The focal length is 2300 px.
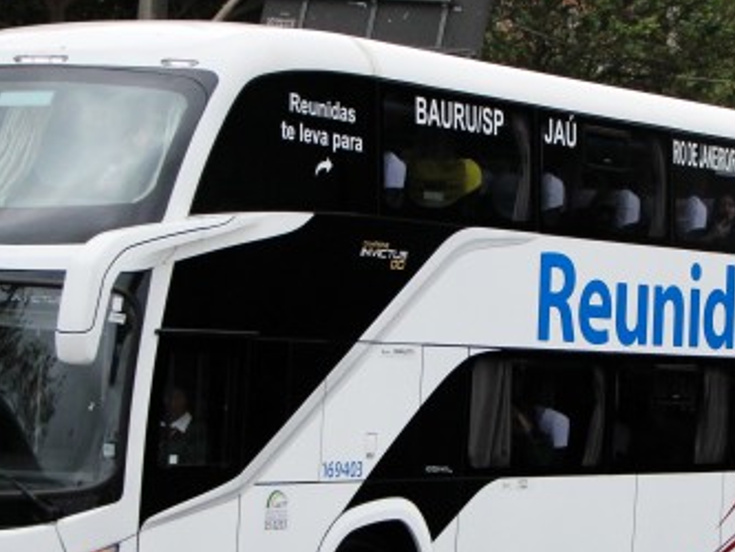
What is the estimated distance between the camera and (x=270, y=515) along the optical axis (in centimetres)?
1282

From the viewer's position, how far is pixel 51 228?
1204 cm

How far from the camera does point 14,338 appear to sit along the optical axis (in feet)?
39.3

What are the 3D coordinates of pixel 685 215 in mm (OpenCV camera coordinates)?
(2240, -428, 16182)

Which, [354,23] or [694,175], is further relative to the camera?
[354,23]

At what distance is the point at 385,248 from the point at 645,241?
111 inches

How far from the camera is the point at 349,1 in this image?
2555cm

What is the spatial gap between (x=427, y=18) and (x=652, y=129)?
10.3 metres

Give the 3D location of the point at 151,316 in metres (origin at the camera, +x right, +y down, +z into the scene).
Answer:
(-1.13, 0.21, 12.03)

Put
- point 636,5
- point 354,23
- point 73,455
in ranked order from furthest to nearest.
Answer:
point 636,5 → point 354,23 → point 73,455

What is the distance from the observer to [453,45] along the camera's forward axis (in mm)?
25628

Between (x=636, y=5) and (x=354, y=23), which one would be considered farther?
(x=636, y=5)

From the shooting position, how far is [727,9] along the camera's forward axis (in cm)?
4180

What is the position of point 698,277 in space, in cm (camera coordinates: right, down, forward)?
(234, 1, 1622)

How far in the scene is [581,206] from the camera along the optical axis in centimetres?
1524

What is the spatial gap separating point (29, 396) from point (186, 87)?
1.90m

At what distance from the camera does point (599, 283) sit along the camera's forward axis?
15334 mm

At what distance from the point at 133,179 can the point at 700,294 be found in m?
5.46

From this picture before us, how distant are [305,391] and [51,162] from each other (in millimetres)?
2009

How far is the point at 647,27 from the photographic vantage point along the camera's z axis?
4015cm

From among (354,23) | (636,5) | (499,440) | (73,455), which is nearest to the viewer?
(73,455)

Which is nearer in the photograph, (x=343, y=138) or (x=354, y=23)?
(x=343, y=138)

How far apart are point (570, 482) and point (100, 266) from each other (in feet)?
17.0
